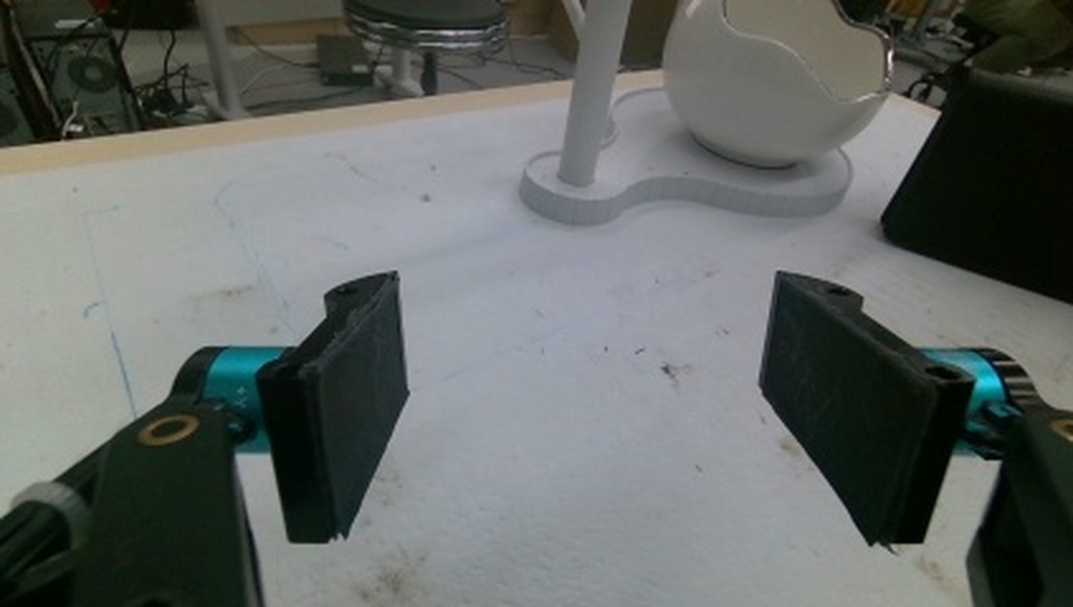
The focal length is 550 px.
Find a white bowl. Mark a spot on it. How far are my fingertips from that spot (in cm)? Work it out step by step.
Where the fingertips would meet: pixel (583, 340), depth ≈ 11.4 cm
White bowl: pixel (775, 69), depth ≈ 28.7 cm
Ahead = object depth − fingertip depth = 28.7 − 11.4 = 17.3 cm
Right of the fingertips ≈ 11.6 cm
Down from the fingertips ≈ -13.0 cm
Distance = √(ahead² + right² + down²) = √(17.3² + 11.6² + (-13.0)²) = 24.6 cm
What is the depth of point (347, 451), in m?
0.080
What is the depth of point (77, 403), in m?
0.174
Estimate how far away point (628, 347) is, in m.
0.228
